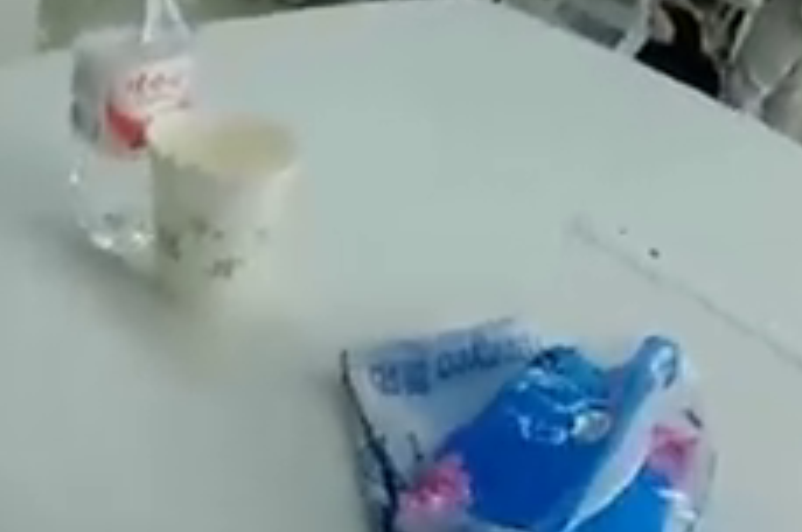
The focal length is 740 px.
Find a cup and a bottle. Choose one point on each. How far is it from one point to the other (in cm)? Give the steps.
Cup: at (222, 173), depth ≈ 32.1 cm
Bottle: at (127, 68), depth ≈ 33.6 cm
Gap in the image plane ≈ 7.2 cm
Depth gap = 33.6 − 32.1 = 1.5 cm
Distance = √(gap in the image plane² + depth gap²) = √(7.2² + 1.5²) = 7.4 cm
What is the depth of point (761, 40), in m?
2.190
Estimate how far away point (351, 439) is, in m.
0.312
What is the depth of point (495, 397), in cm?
30.1
